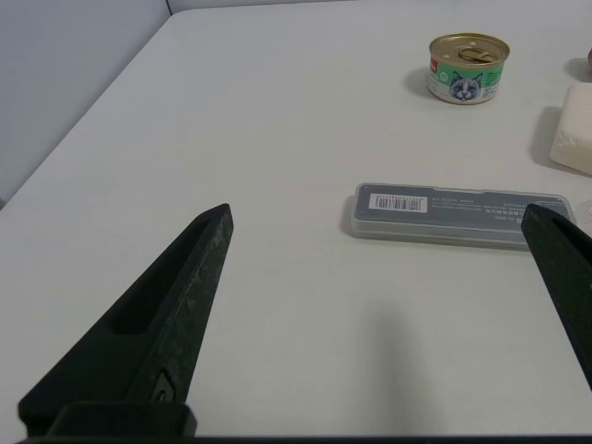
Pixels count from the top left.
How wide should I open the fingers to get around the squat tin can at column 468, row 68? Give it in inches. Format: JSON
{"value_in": 2.3}
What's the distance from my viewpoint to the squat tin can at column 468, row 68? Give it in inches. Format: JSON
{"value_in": 12.3}
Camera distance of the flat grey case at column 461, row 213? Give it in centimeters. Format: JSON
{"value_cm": 22.4}
